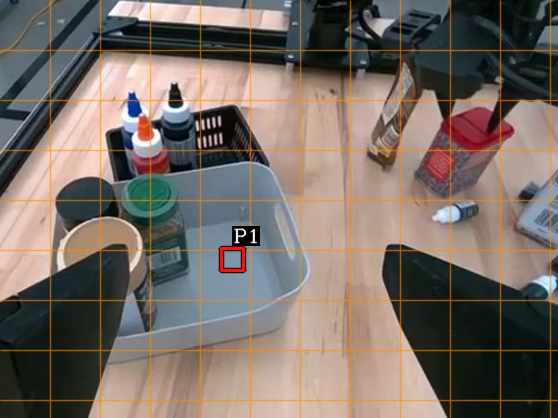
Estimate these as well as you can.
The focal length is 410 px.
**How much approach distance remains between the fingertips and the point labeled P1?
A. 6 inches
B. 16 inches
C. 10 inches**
C.

